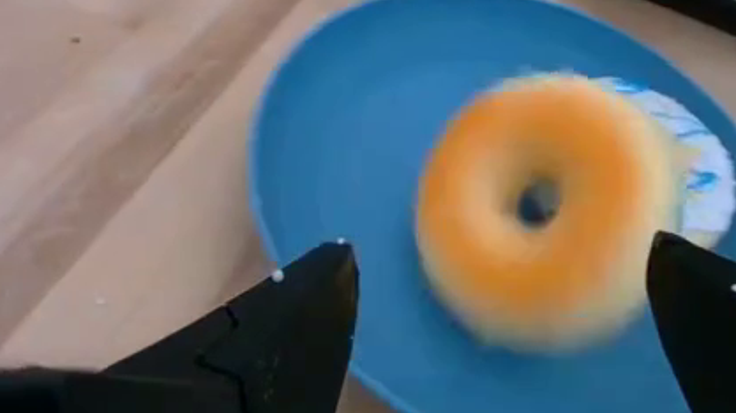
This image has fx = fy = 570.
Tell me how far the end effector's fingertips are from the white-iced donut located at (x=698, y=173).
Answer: 4.3 inches
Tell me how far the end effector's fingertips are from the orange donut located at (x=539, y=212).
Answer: 2.5 inches
